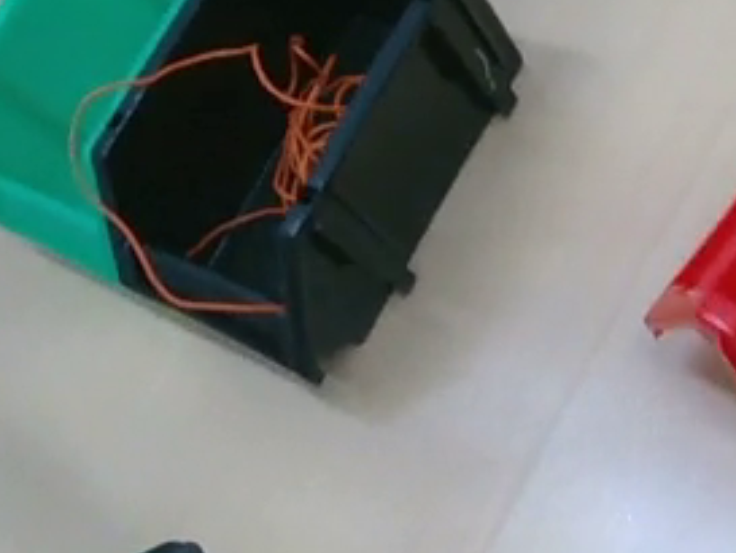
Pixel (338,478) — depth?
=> Pixel (338,478) sits about 42.6 cm away.
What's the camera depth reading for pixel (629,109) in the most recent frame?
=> 42.8 cm.
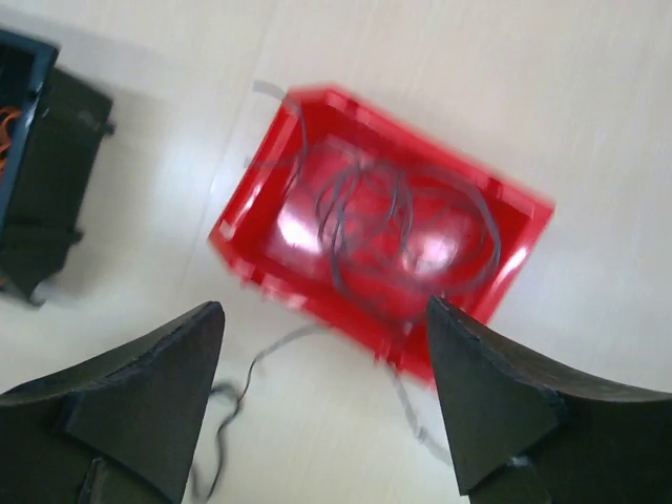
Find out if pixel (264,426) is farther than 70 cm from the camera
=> no
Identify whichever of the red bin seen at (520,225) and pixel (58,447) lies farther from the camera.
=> The red bin seen at (520,225), it's more distant.
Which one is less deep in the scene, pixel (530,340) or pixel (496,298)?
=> Pixel (496,298), it seems.
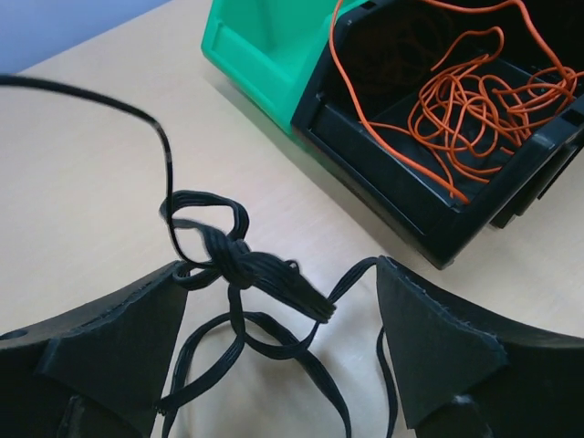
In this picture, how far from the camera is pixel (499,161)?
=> 20.6 cm or so.
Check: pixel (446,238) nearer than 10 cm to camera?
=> no
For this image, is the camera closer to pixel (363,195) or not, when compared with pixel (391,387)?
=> no
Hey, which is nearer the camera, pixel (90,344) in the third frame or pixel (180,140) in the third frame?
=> Closer: pixel (90,344) in the third frame
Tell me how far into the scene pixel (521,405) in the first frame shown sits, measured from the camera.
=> It's roughly 39.5 cm from the lens.
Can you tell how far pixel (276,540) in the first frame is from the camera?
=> Somewhere near 42.9 cm.
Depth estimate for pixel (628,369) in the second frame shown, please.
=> I'd say 28.4 cm.
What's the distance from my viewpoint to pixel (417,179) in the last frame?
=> About 16.2 cm from the camera.
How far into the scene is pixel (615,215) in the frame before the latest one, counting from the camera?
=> Approximately 28.4 cm.
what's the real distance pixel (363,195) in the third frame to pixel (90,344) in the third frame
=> Just about 13.9 cm.
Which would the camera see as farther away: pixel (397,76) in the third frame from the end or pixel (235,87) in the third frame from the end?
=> Looks like pixel (235,87) in the third frame from the end.
